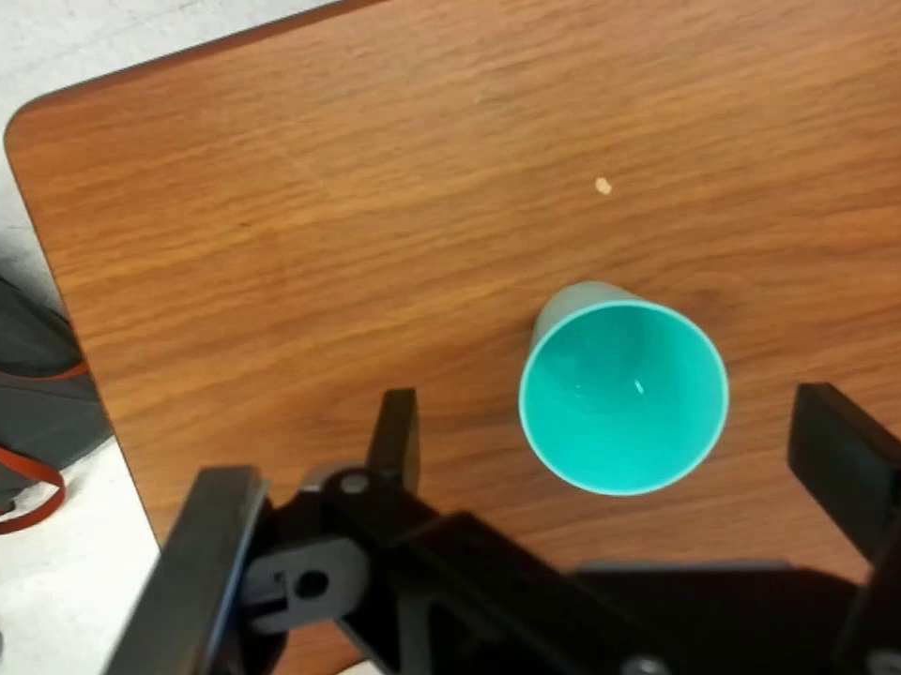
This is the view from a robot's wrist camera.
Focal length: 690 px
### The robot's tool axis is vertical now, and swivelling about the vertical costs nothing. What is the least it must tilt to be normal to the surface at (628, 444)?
90 degrees

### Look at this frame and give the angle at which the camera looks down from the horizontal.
76 degrees

